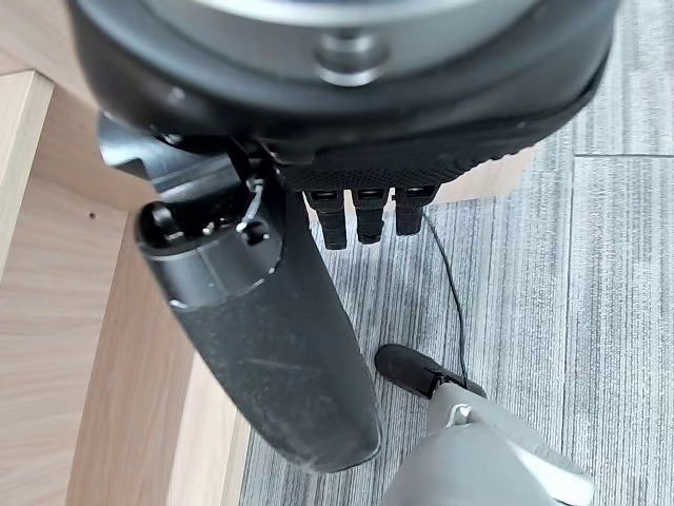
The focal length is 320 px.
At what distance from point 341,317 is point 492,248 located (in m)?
0.541

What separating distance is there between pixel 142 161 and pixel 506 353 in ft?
1.923

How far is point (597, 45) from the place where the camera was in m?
0.050

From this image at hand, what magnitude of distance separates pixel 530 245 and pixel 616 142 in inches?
8.63

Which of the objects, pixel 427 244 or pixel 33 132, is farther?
pixel 427 244

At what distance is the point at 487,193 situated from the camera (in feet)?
1.687

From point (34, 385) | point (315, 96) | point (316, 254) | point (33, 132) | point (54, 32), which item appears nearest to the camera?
point (315, 96)

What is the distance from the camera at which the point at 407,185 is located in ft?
0.258

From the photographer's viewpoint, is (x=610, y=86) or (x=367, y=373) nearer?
(x=367, y=373)

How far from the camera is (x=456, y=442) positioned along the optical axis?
20.7 centimetres

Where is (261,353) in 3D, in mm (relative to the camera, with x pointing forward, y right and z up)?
(71, -16, -20)

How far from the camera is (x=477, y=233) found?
1.843ft

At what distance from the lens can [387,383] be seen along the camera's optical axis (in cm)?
56.4

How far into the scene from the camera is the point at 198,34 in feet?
0.139

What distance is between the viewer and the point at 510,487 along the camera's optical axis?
16.6cm

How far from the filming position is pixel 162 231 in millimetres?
67

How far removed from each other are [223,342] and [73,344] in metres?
0.680

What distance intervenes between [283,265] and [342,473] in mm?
615

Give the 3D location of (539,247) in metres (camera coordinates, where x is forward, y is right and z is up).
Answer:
(0.536, 0.344, 0.028)

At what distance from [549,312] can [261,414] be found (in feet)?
1.887

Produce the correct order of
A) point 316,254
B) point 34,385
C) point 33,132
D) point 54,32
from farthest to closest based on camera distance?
1. point 34,385
2. point 33,132
3. point 54,32
4. point 316,254

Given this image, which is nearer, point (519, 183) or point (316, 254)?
point (316, 254)

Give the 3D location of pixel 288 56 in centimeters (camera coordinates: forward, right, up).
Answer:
(4.4, -0.6, 2.9)
